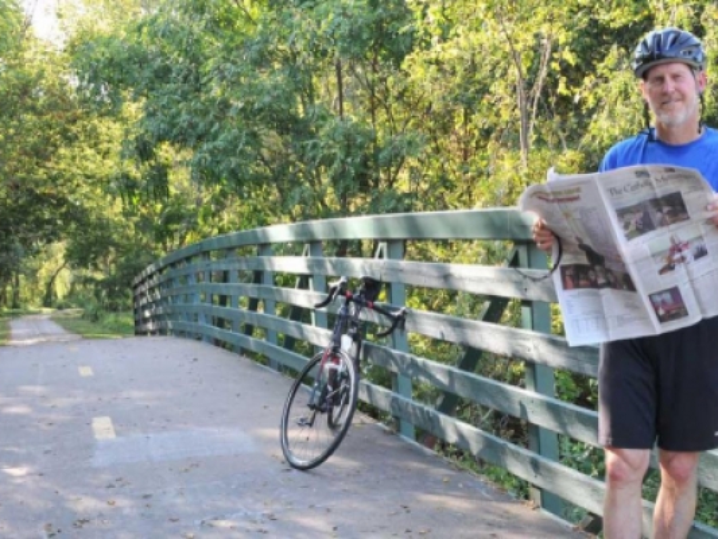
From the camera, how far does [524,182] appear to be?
12002 millimetres

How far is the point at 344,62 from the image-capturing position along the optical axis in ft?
54.5

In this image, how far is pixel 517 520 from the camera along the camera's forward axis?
5025mm

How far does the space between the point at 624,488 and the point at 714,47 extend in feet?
26.3

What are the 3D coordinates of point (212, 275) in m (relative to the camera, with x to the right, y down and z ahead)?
(-2.16, 0.09, 15.53)

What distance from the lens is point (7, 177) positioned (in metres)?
28.4

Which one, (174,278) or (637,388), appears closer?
(637,388)

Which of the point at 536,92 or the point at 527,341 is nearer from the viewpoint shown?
the point at 527,341

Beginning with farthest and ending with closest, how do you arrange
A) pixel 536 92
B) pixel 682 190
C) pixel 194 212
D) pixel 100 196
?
pixel 100 196
pixel 194 212
pixel 536 92
pixel 682 190

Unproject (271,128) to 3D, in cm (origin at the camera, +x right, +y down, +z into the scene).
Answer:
(-133, -214, 1607)

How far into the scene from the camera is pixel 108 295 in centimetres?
3969

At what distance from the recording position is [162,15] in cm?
1693

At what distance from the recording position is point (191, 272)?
15.0m

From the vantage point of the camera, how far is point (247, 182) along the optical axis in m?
16.3

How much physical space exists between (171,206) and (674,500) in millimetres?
21652

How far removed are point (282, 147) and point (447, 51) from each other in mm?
4483

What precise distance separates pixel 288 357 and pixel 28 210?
2338 centimetres

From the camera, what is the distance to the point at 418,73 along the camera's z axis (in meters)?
13.9

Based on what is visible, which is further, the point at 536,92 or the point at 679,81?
the point at 536,92

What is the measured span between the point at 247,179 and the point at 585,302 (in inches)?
502

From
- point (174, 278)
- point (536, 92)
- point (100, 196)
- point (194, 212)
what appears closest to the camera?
point (536, 92)

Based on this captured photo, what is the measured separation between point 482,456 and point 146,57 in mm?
13635

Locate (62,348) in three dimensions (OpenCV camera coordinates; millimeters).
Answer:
(-3917, 1042, 13973)
